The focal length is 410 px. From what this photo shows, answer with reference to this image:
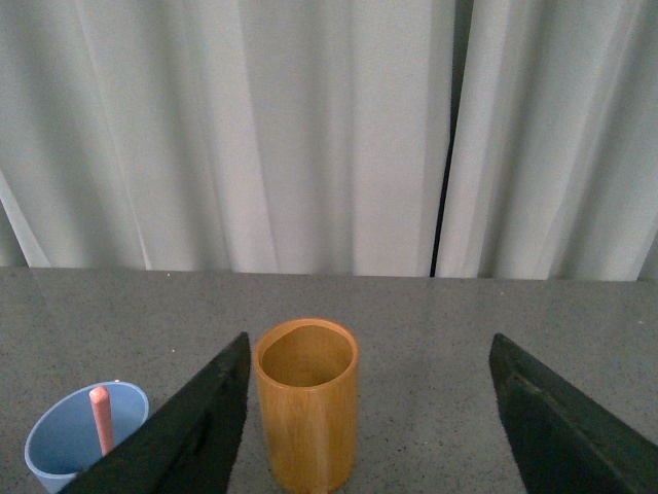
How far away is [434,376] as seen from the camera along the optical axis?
1.501 ft

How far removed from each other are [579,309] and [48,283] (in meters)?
0.78

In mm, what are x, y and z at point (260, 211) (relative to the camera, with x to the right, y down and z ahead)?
(-100, -59, 591)

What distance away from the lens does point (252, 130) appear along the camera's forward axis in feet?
1.73

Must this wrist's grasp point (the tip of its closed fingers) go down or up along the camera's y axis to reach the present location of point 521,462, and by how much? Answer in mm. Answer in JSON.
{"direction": "down", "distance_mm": 22}

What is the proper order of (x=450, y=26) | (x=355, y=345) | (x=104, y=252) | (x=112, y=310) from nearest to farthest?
1. (x=355, y=345)
2. (x=450, y=26)
3. (x=112, y=310)
4. (x=104, y=252)

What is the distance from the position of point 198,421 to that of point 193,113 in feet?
1.86

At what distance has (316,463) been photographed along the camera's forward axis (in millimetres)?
321

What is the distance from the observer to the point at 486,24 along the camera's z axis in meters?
0.46

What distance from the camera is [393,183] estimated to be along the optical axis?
1.832 ft

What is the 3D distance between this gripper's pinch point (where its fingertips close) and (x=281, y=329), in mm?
247

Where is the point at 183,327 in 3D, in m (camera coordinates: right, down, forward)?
(-0.192, 0.099, 0.537)

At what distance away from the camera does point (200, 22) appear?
0.48 meters

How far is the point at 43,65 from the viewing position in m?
0.54

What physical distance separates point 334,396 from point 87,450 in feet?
0.69

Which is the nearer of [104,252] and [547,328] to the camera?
[547,328]

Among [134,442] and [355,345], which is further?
[355,345]

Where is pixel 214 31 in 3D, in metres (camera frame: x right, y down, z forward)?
(-0.135, -0.258, 0.475)

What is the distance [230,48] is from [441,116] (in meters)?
0.27

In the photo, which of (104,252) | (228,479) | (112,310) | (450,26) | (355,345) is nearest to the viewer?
(228,479)

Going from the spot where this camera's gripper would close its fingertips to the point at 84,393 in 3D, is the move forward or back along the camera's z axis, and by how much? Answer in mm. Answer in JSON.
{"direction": "forward", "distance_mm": 214}

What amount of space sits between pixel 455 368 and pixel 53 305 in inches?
21.86

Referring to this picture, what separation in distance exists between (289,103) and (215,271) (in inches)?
12.38

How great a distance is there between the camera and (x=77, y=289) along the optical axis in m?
0.61

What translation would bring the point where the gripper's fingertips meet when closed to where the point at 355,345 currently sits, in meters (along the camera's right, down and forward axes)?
(0.012, 0.049, 0.216)

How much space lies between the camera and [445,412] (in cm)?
41.6

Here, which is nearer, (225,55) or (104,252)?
(225,55)
